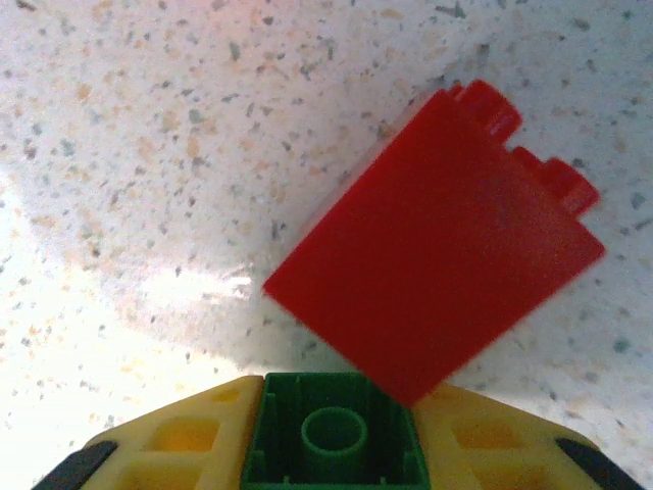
The distance of the red brick at [439, 245] from the spot at [183, 354] is about 8.0 cm.
The distance between the lens and the red brick at [439, 245] is 5.5 cm.
The spot at [260, 474] and the green lego at [331, 425] sit about 2.8 cm from each other.
The depth at the green lego at [331, 425] is 8.1 cm.
Of the spot at [597, 303] and the spot at [183, 354], the one sitting further away is the spot at [183, 354].
